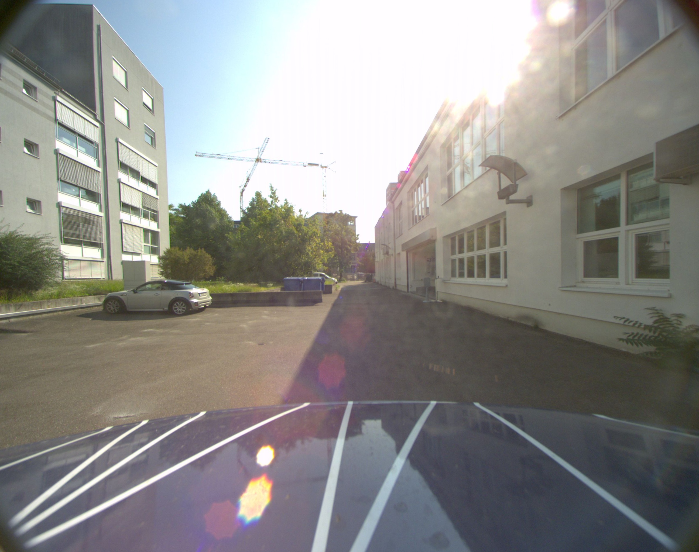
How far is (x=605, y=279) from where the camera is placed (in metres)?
4.97

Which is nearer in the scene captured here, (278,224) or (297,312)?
(297,312)

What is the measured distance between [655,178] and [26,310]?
15588 mm

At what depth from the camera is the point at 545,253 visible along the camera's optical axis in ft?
18.4

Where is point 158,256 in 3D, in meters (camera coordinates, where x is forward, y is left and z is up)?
(22.95, 17.98, 2.04)

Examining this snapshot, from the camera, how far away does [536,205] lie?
19.1 feet

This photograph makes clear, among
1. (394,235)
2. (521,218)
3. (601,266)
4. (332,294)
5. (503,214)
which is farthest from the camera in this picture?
(394,235)

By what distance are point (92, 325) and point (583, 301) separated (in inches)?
538

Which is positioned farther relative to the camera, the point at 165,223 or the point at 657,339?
the point at 165,223

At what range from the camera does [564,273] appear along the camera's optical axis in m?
5.17

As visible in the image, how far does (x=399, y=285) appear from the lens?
73.2 ft

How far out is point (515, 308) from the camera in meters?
6.66

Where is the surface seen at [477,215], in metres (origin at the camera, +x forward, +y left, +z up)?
(8.56, -4.41, 2.19)

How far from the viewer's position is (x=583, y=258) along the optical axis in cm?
512

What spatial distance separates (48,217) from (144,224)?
772cm

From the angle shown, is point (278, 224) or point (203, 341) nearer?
point (203, 341)

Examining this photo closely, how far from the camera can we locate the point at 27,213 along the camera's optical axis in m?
12.8

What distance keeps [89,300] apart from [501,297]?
1563cm

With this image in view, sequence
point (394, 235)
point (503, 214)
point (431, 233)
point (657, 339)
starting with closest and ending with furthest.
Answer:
1. point (657, 339)
2. point (503, 214)
3. point (431, 233)
4. point (394, 235)

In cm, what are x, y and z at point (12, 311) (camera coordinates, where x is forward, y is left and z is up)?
(767, 1057, -104)

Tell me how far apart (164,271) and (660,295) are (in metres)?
25.2

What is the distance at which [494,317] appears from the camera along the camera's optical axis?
770 centimetres

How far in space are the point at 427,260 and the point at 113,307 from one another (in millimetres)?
17911
